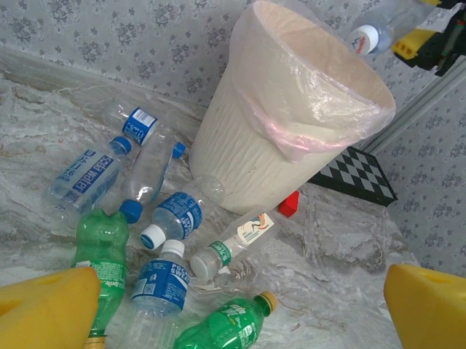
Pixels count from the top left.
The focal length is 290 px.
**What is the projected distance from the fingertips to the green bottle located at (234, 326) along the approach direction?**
~163 millimeters.

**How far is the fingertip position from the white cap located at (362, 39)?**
~374 millimeters.

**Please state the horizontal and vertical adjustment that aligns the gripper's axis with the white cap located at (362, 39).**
156 millimeters to the right and 72 millimeters up.

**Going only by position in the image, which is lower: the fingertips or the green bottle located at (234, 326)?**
The green bottle located at (234, 326).

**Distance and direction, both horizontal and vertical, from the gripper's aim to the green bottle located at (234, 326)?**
6 millimeters to the left and 243 millimeters down.

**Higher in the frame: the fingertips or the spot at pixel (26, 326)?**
The fingertips.

